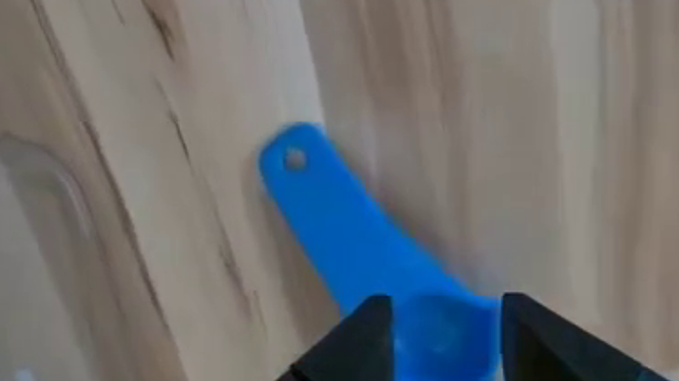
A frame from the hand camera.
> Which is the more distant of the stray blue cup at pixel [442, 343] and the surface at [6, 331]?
The surface at [6, 331] is further.
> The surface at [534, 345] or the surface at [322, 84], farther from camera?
The surface at [322, 84] lies farther out.
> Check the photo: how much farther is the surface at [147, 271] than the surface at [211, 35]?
Roughly 0.034 m.
